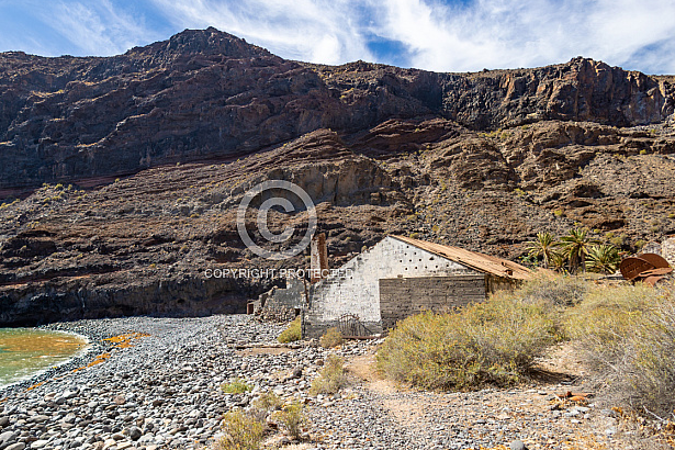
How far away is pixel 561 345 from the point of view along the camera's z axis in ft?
31.3

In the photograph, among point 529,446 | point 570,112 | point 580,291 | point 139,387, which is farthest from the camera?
point 570,112

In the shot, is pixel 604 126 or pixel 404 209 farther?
pixel 604 126

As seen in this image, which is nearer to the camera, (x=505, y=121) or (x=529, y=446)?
(x=529, y=446)

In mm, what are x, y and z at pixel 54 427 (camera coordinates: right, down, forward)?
(-5906, 4227, 8129)

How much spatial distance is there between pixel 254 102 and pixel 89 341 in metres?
57.4

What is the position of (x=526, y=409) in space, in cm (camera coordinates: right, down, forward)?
(241, 241, 593)

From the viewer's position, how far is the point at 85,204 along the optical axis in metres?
58.2

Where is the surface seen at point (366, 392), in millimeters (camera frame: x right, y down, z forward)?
(485, 3108, 8037)

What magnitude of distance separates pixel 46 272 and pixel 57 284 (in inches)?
116

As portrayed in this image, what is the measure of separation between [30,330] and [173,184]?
100 feet

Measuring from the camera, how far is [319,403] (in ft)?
25.1

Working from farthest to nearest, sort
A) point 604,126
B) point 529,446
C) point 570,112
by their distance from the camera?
point 570,112
point 604,126
point 529,446

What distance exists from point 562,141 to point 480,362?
54.7 metres

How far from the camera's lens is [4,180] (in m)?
69.7

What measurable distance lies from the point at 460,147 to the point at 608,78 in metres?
32.0

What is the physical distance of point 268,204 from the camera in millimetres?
49722

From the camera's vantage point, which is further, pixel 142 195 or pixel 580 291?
pixel 142 195

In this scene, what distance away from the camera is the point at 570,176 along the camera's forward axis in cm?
4830

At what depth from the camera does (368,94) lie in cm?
7724

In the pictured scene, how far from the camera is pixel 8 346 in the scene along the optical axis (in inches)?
976

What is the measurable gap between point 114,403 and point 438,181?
1815 inches

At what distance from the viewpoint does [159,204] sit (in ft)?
181
